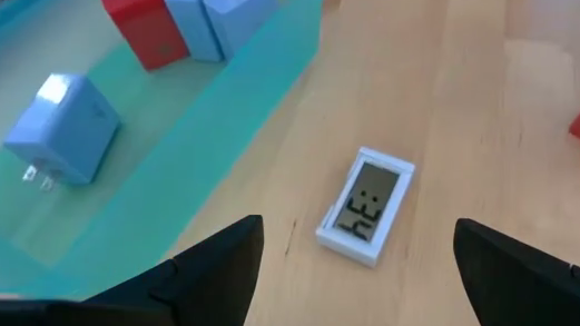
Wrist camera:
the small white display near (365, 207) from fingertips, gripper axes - right 0.013 m / down 0.034 m / forward 0.087 m
